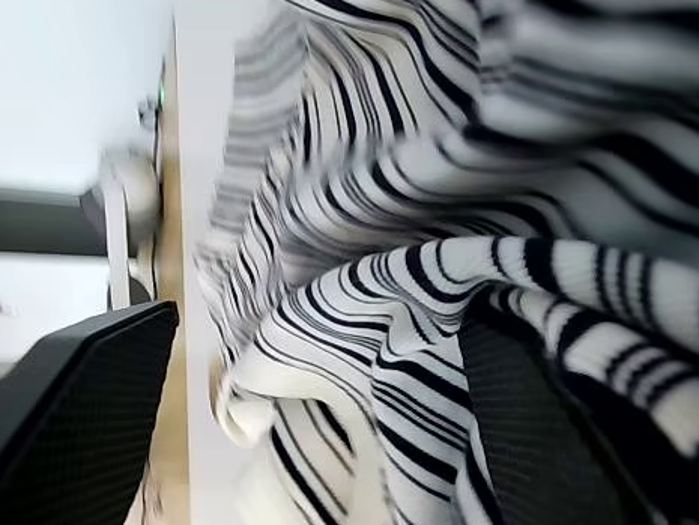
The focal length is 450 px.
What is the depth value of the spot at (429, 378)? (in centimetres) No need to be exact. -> Depth: 11 centimetres.
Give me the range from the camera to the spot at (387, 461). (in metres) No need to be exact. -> 0.11 metres or so.
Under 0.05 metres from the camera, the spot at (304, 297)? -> no
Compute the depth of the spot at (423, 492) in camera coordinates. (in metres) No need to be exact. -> The depth is 0.11 metres.
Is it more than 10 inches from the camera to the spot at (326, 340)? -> no
